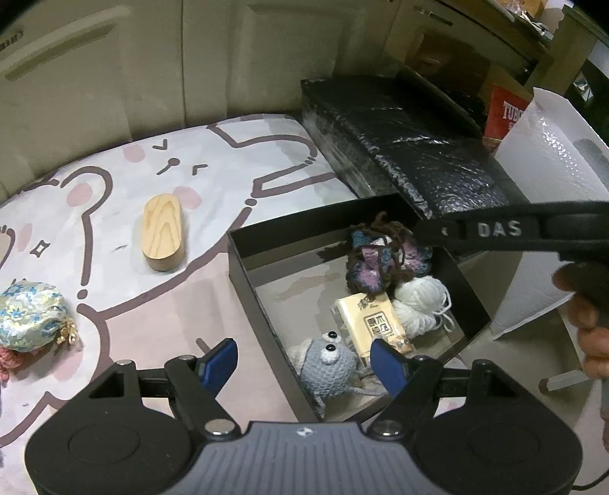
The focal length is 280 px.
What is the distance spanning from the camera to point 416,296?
0.252 metres

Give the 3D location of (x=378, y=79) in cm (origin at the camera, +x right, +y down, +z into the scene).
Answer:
(13.8, -36.6, 41.6)

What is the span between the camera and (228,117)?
412 mm

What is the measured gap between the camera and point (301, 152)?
401mm

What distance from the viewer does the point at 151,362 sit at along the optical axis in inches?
8.79

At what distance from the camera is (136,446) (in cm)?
4.7

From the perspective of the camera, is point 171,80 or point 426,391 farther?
point 171,80

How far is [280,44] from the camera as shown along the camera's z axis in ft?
1.055

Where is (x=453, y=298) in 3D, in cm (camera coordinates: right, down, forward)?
(16.0, 2.2, 27.3)

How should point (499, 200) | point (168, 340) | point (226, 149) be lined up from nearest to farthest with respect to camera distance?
1. point (168, 340)
2. point (499, 200)
3. point (226, 149)

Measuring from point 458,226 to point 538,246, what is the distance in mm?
43

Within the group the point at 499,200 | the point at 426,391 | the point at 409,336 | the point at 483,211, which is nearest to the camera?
the point at 426,391

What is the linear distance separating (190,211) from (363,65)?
411mm

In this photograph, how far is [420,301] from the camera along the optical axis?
250 millimetres

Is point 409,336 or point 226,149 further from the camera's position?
point 226,149

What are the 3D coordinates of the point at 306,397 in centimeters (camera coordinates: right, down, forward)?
(0.2, 7.8, 17.4)

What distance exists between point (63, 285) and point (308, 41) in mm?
481

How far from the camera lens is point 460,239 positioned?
119 millimetres

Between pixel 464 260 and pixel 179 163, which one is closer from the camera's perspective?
pixel 464 260

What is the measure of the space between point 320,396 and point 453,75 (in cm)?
70.8

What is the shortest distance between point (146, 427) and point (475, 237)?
5.52 inches

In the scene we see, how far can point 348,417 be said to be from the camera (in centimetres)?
23.2

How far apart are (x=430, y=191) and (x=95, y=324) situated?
0.392 meters
